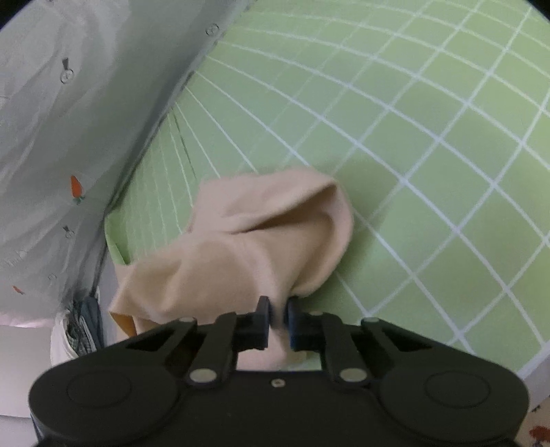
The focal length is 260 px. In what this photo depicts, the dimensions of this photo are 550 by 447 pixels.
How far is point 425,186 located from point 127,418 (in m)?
0.161

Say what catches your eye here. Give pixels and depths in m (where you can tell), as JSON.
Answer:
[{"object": "garment", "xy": [248, 254]}, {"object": "mat", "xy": [395, 131], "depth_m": 0.144}]

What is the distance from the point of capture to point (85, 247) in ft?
1.830

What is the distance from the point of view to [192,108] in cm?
35.8

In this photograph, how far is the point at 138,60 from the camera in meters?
0.355

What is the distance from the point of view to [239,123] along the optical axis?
0.845 ft

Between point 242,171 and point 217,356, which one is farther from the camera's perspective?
point 242,171

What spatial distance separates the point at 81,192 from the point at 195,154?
1.265ft

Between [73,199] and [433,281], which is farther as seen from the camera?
[73,199]

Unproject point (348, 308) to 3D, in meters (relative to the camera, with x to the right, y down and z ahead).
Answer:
(0.041, 0.042, 0.148)

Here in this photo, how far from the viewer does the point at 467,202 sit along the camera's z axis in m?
0.111

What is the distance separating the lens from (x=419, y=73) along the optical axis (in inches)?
5.26

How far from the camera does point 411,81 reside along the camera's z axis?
5.40 inches

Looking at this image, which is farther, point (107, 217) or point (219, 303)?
point (107, 217)

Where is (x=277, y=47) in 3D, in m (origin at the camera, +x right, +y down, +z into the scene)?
(-0.003, -0.229, 0.243)

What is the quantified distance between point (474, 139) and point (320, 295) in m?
0.135

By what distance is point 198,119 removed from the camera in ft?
1.087

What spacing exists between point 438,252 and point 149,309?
170 millimetres
